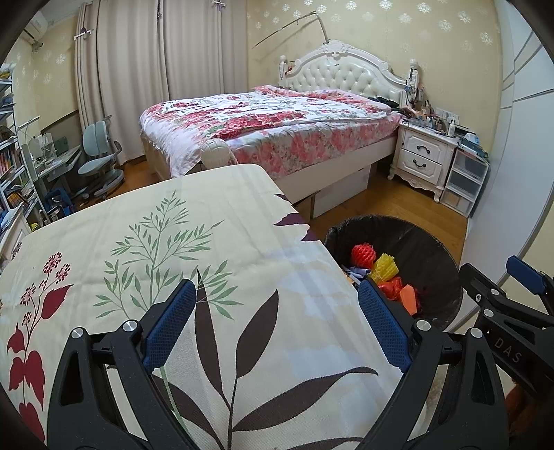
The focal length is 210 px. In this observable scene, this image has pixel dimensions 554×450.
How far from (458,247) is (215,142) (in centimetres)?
155.6

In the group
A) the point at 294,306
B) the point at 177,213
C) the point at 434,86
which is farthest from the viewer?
the point at 434,86

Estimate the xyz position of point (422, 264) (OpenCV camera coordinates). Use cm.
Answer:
(29.3, 8.3, 35.7)

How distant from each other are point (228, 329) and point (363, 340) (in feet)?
0.41

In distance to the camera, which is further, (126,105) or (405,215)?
(126,105)

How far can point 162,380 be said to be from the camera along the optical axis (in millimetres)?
124

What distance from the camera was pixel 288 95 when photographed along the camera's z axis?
6.483 feet

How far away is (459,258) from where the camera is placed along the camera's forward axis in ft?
3.26

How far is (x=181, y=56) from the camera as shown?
6.473 ft

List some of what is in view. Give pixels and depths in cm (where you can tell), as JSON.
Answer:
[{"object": "desk chair", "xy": [97, 159]}, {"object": "floral tablecloth", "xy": [173, 242], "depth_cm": 26.1}]

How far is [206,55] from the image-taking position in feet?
7.17

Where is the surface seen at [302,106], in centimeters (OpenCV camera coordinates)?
(15.1, -71.8, 116.9)

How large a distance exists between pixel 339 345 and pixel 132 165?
3.06m

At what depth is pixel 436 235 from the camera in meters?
1.18

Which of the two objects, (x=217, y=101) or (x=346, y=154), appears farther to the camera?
(x=217, y=101)

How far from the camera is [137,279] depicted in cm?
20.9

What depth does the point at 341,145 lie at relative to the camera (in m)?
1.07

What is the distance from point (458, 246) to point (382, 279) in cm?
125.6
